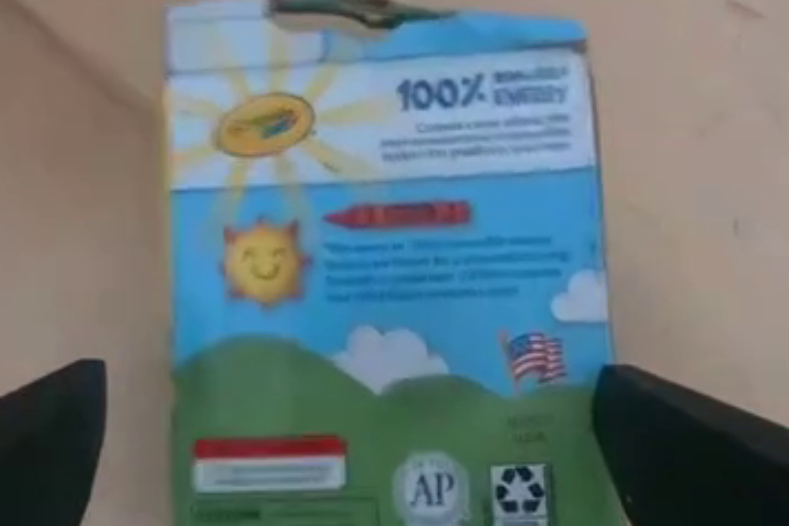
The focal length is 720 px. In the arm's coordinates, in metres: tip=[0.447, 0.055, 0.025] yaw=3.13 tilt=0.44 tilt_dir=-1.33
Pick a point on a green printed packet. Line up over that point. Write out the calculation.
Green printed packet: at (398, 516)
Spot straight below the gripper: (366, 386)
Error right in the picture ≈ 0.004 m
Error up in the picture ≈ -0.020 m
Picture right, in the arm's axes = (cos(yaw), sin(yaw)) = (cos(3.13), sin(3.13)) = (-1.000, 0.012)
Picture up, in the arm's axes = (-sin(yaw), cos(yaw)) = (-0.012, -1.000)
Move = error right × picture right + error up × picture up = 0.004 × (-1.000, 0.012) + (-0.020) × (-0.012, -1.000) = (-0.004, 0.020) m
New position = tip + move = (0.447, 0.055) + (-0.004, 0.020) = (0.443, 0.075) m
Distance to move = √((-0.004)² + 0.020²) = 0.02040 m
Lined up before moving (within 0.02 m)? 0.02040 ≥ 0.02, so no
